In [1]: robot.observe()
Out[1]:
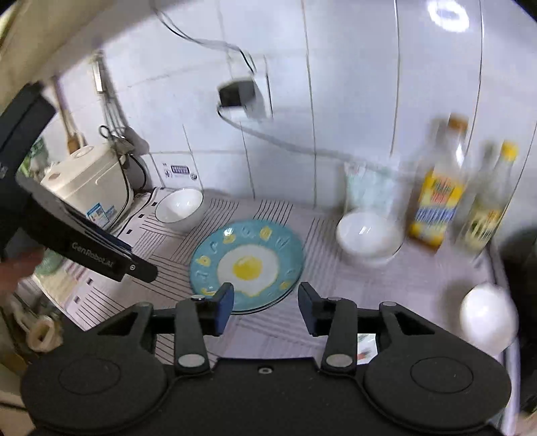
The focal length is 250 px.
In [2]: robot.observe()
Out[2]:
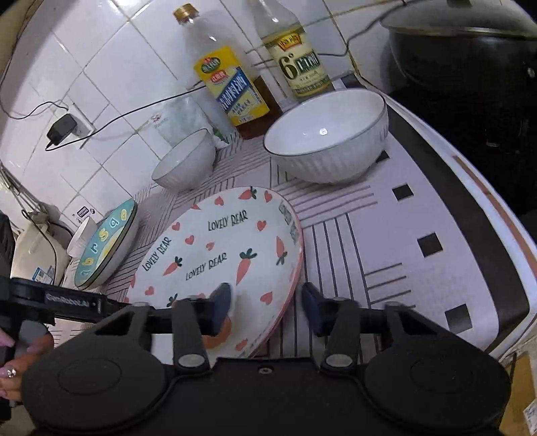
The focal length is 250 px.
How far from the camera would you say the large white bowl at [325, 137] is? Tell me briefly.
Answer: Roughly 24.7 centimetres from the viewpoint.
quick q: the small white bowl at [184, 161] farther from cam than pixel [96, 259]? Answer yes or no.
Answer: No
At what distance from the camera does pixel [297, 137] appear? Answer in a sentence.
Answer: It's roughly 24.7 centimetres from the lens.
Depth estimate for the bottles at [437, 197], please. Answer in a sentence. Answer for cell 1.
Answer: That's 34.5 centimetres.
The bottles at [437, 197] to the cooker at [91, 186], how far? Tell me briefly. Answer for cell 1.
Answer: Close to 74.2 centimetres.
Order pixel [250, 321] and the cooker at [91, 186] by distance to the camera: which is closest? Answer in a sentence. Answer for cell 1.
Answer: Pixel [250, 321] is nearer.
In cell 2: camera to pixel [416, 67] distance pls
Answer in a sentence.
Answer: The camera is 20.9 centimetres from pixel [416, 67].
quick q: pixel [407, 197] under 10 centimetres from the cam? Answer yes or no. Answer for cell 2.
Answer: No
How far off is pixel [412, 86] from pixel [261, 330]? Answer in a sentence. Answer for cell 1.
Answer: It's about 46.5 centimetres.
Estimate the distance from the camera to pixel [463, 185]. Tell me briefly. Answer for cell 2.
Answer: Roughly 15.2 centimetres from the viewpoint.
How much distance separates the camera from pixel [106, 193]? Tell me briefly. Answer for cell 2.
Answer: 58.2 centimetres from the camera.
